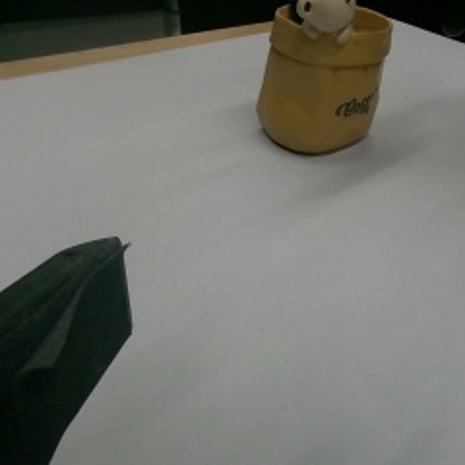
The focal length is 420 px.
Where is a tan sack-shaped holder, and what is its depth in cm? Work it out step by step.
Position in the image: (316, 105)
Opposite edges: (266, 67), (378, 89)
Span in pixels = sqrt((378 - 266)^2 + (89 - 67)^2) = 114 px
True span ≈ 7.4 cm
Depth = focal length * true span / span in pixels = 420 * 7.4 / 114 = 27.3 cm
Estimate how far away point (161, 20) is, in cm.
163.8
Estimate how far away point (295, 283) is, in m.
0.194
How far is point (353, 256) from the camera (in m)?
0.211
